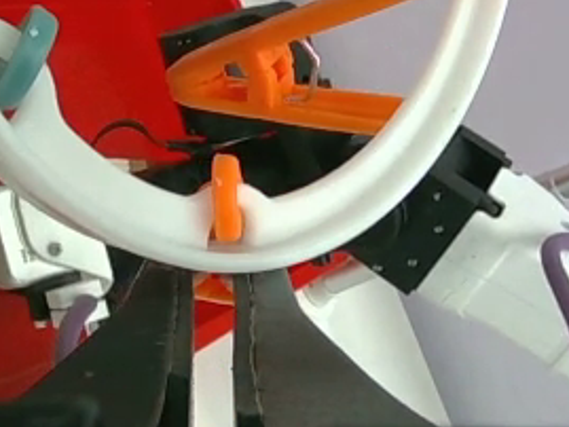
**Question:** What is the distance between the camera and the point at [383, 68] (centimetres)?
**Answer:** The camera is 92.2 centimetres from the point at [383, 68].

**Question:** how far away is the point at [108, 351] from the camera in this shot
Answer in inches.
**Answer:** Close to 3.8 inches.

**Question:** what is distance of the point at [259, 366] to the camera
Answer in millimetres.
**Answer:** The depth is 94 millimetres.

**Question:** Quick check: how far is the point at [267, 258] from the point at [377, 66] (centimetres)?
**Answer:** Just about 81.8 centimetres.

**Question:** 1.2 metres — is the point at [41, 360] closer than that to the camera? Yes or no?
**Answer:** Yes.

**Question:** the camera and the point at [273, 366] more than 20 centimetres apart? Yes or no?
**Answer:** No.

